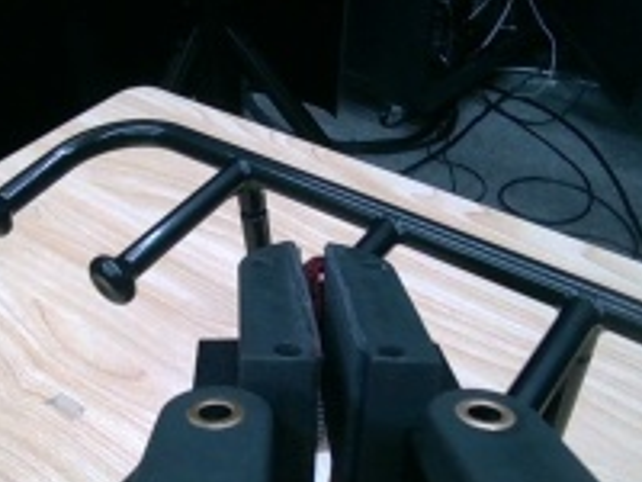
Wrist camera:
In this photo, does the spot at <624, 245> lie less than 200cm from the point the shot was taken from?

Yes

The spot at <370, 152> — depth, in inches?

67.2in

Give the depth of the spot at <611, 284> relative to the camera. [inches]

16.5in

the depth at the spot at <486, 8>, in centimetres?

183.4cm

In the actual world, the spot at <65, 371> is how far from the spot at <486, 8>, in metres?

1.694m

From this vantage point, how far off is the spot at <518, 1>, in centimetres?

185.5cm

